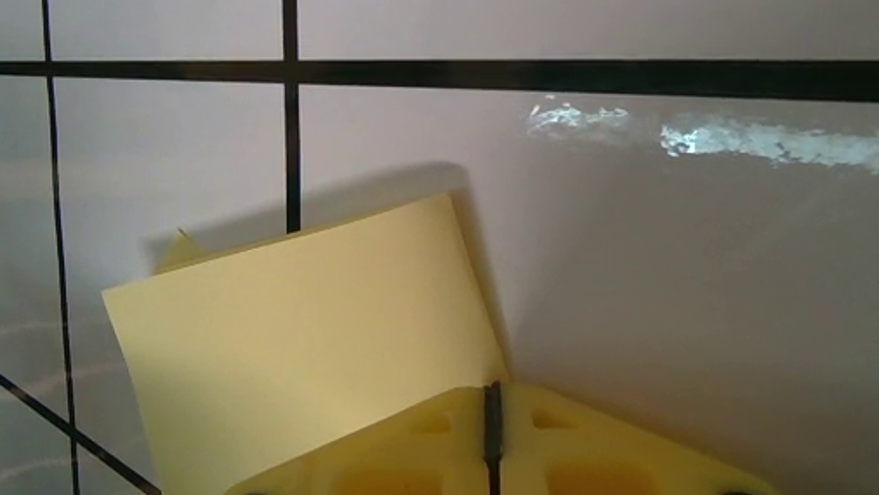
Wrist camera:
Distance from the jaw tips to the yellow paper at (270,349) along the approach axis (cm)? 2.1
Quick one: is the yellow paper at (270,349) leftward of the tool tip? yes
